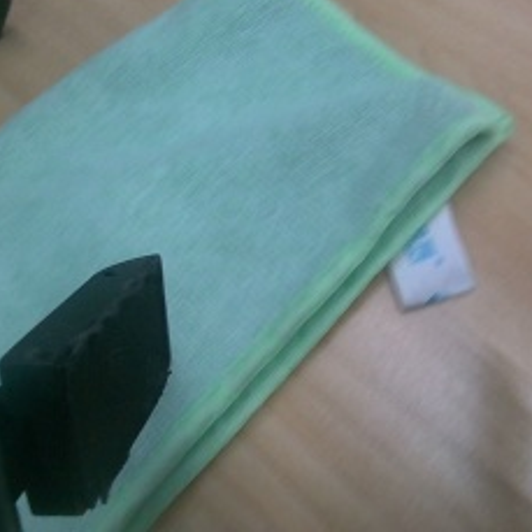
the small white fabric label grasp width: 0.021 m
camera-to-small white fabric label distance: 0.136 m
